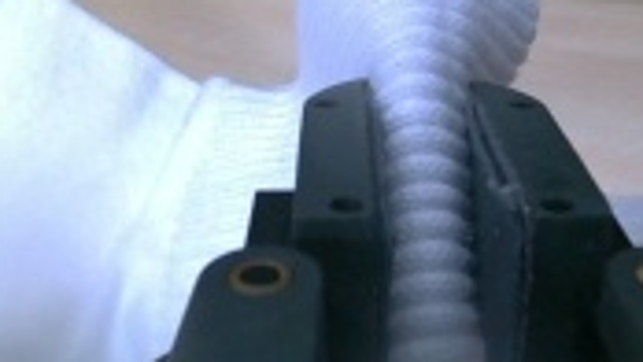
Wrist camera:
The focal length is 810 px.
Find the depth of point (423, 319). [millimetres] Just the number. 87
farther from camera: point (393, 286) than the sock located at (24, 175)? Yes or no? No
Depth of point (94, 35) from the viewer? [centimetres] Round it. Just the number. 20
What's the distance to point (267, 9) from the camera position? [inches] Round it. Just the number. 9
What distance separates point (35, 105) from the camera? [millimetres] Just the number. 196
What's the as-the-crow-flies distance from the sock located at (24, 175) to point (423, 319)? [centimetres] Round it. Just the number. 13
